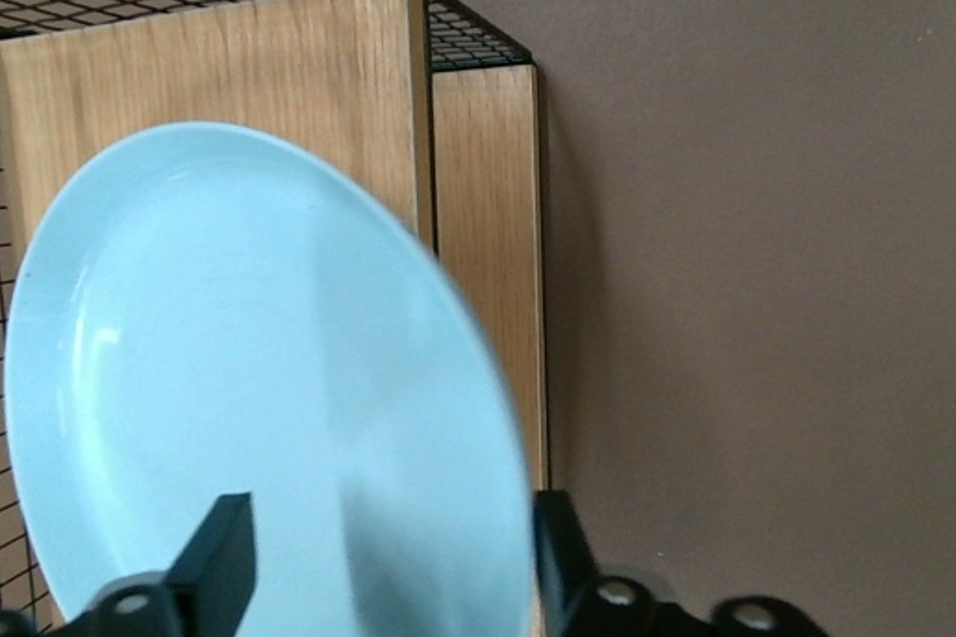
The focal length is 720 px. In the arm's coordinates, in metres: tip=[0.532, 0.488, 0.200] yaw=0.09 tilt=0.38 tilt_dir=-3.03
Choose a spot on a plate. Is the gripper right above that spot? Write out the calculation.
Plate: pixel (252, 371)
Spot straight below the gripper: (421, 490)
Error right in the picture ≈ -0.053 m
Error up in the picture ≈ 0.025 m
Picture right, in the arm's axes = (cos(yaw), sin(yaw)) = (cos(0.09), sin(0.09)) = (0.996, 0.090)
Picture up, in the arm's axes = (-sin(yaw), cos(yaw)) = (-0.090, 0.996)
Move = error right * picture right + error up * picture up = -0.053 * (0.996, 0.090) + 0.025 * (-0.090, 0.996) = (-0.055, 0.020) m
Target = tip + move = (0.532, 0.488) + (-0.055, 0.020) = (0.477, 0.508) m
Distance to move = sqrt((-0.055)^2 + 0.020^2) = 0.059 m
Lined up (within 0.02 m)? 0.059 >= 0.02, so no
